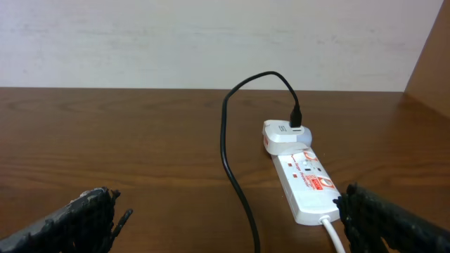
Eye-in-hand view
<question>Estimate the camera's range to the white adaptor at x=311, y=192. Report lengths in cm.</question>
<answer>28</answer>
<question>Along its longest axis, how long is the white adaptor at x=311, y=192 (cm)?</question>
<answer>15</answer>
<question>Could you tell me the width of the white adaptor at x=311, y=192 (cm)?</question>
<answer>6</answer>
